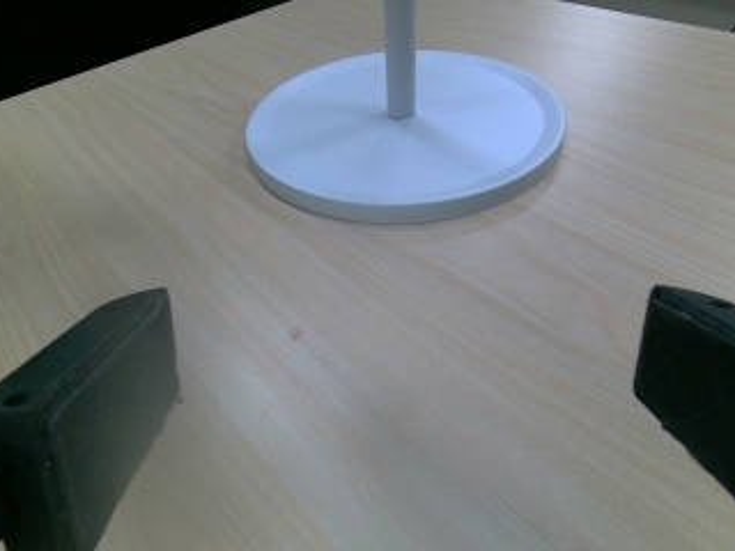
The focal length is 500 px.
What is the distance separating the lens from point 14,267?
26.7 cm

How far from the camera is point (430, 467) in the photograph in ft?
0.568

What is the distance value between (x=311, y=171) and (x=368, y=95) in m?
0.098

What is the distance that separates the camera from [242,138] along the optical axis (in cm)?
34.9

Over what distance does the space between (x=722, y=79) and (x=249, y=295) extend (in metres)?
0.367

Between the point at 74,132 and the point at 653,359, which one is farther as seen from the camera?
the point at 74,132

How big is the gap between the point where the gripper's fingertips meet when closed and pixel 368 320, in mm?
111

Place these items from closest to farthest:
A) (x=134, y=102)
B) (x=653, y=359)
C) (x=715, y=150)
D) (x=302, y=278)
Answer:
(x=653, y=359)
(x=302, y=278)
(x=715, y=150)
(x=134, y=102)

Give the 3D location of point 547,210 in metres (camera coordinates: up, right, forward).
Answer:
(0.035, 0.097, 0.269)

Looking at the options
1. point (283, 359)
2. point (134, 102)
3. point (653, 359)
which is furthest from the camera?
point (134, 102)

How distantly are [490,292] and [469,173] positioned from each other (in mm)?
82

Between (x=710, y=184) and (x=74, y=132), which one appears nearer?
(x=710, y=184)

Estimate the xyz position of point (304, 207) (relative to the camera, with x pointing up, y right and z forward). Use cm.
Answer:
(3.8, -3.6, 28.2)

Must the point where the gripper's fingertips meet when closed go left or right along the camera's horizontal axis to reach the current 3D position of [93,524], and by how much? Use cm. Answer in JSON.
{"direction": "left", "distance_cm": 4.4}

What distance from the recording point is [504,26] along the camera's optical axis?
0.467m

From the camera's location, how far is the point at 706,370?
77 mm

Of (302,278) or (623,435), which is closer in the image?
(623,435)

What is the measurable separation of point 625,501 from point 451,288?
10.8cm

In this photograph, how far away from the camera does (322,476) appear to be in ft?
0.569

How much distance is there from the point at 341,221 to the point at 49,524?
0.224 metres

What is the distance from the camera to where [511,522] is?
15.9cm

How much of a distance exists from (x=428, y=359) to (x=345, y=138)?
6.66 inches

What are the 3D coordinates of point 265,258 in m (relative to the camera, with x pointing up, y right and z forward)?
(0.009, -0.053, 0.257)

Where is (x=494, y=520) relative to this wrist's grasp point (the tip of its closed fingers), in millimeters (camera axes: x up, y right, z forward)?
(-72, 34, 47)

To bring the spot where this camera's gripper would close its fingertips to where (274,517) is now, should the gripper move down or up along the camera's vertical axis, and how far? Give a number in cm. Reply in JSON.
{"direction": "down", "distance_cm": 7.4}

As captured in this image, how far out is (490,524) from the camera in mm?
159

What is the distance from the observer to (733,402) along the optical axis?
2.88 inches
